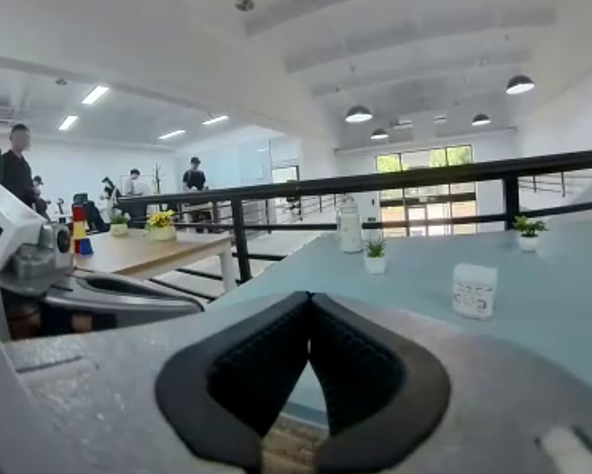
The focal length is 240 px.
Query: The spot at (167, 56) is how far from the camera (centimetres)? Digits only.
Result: 247.1
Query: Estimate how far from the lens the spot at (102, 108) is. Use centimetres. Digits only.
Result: 441.6
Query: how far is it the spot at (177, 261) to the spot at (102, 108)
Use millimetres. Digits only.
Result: 6143
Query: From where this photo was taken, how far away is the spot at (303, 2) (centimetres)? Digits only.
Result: 248.4
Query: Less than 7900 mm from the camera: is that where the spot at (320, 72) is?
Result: yes
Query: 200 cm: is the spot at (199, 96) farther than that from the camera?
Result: yes
